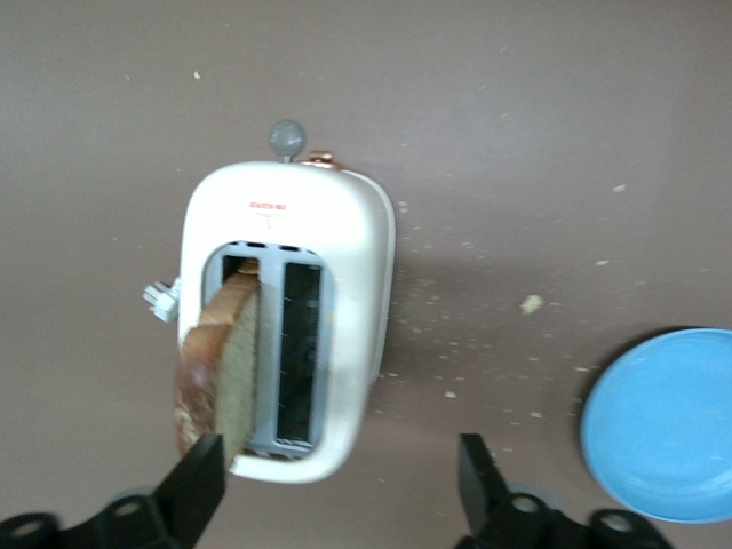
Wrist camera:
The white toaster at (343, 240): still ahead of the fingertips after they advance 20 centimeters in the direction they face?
No.
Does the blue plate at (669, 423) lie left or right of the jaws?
Hmm, right.
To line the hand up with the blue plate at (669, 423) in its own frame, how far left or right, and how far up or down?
Shift 12.0 inches right and 4.1 inches down.
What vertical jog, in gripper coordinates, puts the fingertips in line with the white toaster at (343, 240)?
Move 3.0 inches up.
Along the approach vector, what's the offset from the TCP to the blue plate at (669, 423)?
The blue plate at (669, 423) is 10.3 inches ahead.
